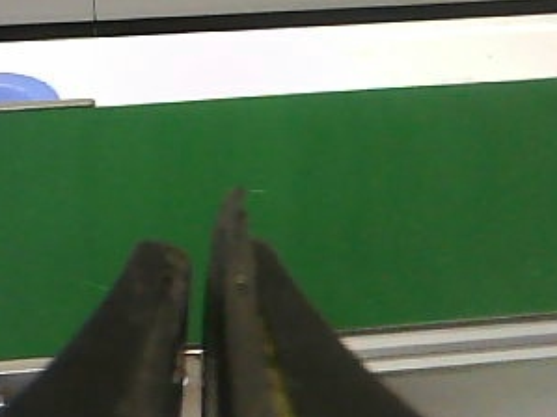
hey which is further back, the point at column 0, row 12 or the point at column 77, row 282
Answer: The point at column 0, row 12.
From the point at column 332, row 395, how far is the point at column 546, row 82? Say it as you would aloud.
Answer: Forty-one centimetres.
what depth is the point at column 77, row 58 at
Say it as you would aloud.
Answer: Fifty-nine centimetres.
